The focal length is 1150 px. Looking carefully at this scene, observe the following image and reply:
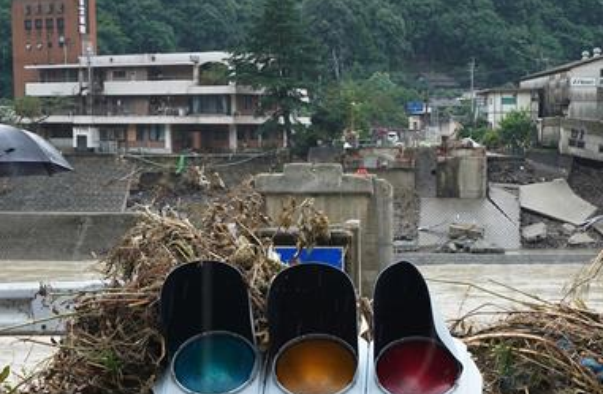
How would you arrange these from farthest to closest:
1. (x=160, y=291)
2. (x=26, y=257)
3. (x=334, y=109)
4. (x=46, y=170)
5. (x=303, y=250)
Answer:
(x=334, y=109) → (x=26, y=257) → (x=46, y=170) → (x=303, y=250) → (x=160, y=291)

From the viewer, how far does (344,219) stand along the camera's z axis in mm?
11575

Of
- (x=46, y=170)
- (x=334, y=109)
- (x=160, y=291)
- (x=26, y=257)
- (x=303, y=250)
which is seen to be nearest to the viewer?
(x=160, y=291)

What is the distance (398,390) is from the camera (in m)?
4.57

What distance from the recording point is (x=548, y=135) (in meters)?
69.8

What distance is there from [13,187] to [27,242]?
67.5 feet

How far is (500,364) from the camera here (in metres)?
5.25

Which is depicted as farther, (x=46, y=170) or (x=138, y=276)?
(x=46, y=170)

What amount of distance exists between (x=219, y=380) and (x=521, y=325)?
1654 mm

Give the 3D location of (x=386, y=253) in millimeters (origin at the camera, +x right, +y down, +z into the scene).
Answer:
(865, 576, 11639)

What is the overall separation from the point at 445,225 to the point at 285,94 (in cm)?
3021

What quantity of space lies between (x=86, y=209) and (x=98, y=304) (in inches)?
2097

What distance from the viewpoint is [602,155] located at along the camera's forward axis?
205ft

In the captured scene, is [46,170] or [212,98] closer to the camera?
[46,170]

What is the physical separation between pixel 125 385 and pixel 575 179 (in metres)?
58.3

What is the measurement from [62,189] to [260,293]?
55942 millimetres

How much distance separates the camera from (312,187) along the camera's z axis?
11.5 m

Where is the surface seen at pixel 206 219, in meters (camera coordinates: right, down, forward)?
(-0.46, 0.11, 5.66)

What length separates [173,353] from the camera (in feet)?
15.3

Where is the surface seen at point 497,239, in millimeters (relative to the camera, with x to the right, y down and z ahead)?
(7559, 1642, 44181)

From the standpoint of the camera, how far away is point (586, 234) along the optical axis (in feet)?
150

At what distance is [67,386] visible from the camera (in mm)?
4834

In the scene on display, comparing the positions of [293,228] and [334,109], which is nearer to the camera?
[293,228]
